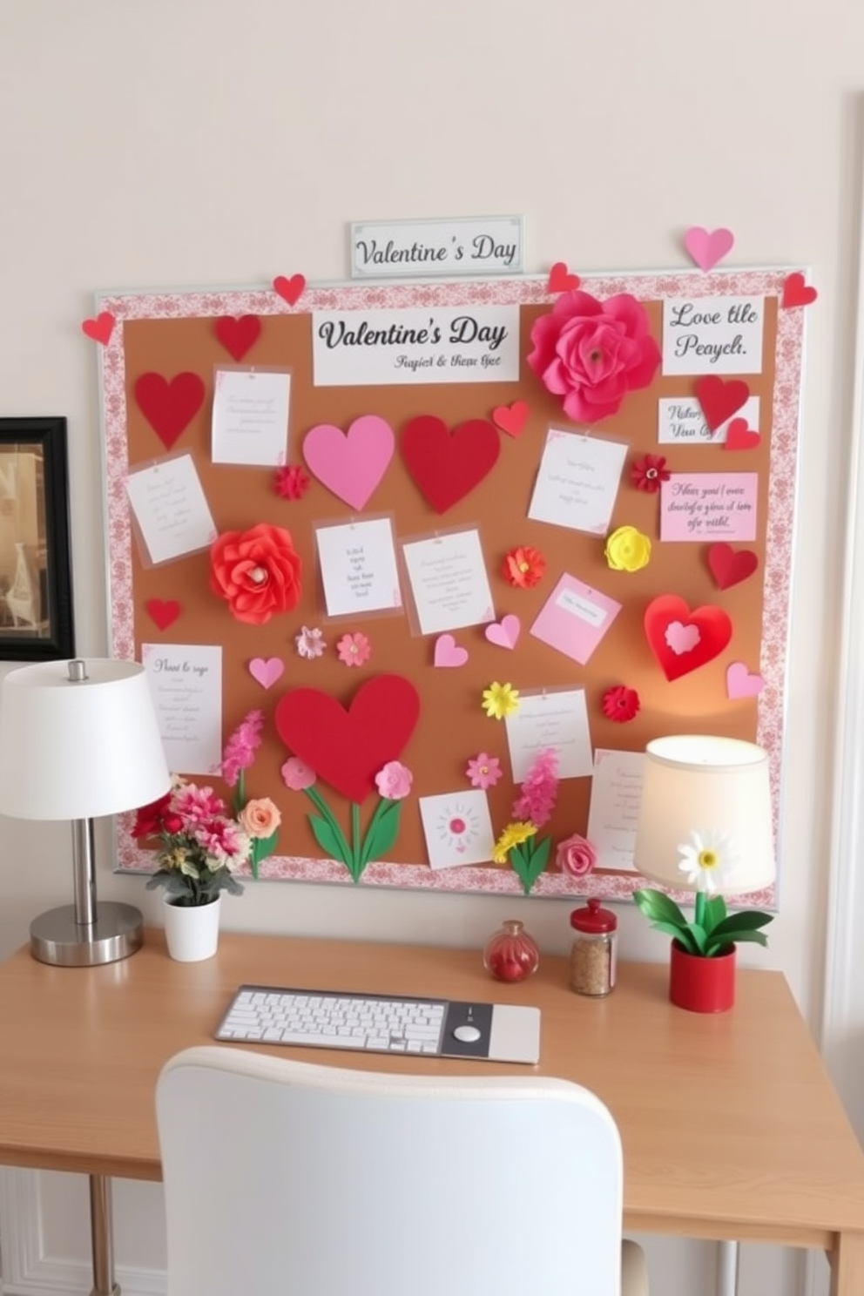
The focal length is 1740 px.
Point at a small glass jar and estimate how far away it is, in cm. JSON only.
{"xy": [593, 948], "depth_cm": 234.7}
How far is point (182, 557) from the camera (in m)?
2.537
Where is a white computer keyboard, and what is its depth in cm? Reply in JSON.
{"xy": [382, 1024], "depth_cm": 225.7}
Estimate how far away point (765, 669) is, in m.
2.401
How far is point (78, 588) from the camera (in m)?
2.589
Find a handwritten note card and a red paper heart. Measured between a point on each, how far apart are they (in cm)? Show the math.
Handwritten note card: pixel (186, 703), depth ≈ 256.3 cm
Red paper heart: pixel (350, 731), depth ≈ 250.6 cm
Gap in the image plane ≈ 24.6 cm
Depth gap = 256.3 - 250.6 = 5.7 cm
Total distance = sqrt(gap in the image plane^2 + depth gap^2) = sqrt(24.6^2 + 5.7^2) = 25.3 cm
